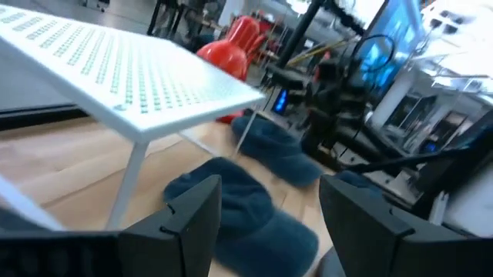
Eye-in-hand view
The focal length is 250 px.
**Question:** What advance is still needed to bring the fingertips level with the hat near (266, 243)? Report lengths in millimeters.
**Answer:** 136 millimeters ahead.

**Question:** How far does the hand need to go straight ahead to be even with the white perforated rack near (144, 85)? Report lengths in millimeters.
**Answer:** Approx. 129 millimeters.

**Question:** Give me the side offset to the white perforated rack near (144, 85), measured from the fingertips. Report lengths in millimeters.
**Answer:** Looks like 104 millimeters left.

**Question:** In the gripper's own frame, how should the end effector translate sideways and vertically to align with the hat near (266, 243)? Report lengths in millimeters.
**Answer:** Move 10 millimeters right and 157 millimeters down.

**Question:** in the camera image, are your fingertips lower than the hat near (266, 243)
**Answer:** No.

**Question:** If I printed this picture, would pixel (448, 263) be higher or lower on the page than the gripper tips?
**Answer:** Pixel (448, 263) is lower in the picture.

